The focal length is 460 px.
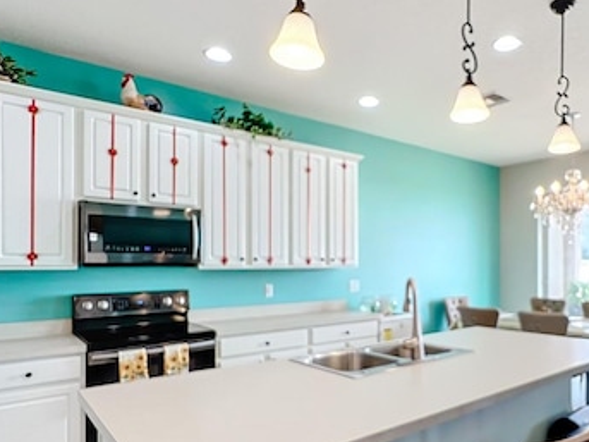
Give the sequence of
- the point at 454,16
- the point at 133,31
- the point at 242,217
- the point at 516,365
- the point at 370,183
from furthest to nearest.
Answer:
1. the point at 370,183
2. the point at 242,217
3. the point at 133,31
4. the point at 454,16
5. the point at 516,365

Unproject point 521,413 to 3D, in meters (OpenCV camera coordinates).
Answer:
(1.08, 0.92, 1.95)

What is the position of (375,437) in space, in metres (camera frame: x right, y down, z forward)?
(0.23, 0.60, 1.20)

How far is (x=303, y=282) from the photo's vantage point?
4.47 meters

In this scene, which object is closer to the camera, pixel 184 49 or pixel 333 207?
pixel 184 49

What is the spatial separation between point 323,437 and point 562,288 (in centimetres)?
563

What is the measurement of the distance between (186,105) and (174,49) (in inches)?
29.3

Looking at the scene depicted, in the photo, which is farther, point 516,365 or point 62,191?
point 62,191

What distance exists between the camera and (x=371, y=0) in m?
2.52

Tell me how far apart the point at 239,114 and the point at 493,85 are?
2187 millimetres

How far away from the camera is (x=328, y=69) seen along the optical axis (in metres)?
3.48

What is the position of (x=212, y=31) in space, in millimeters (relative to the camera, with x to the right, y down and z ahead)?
(-449, -1132, 3059)

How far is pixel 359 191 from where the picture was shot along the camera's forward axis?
16.2ft

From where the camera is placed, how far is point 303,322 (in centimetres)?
386

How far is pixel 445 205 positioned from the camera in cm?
568

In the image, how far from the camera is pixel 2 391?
2.76 meters

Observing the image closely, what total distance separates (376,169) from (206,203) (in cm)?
216

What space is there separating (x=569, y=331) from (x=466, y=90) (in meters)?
2.84

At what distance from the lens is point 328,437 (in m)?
1.19

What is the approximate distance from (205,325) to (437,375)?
235cm

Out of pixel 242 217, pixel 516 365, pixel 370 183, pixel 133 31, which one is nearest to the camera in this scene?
pixel 516 365

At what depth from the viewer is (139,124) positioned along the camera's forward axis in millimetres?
3534

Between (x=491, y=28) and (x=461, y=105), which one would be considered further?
(x=491, y=28)
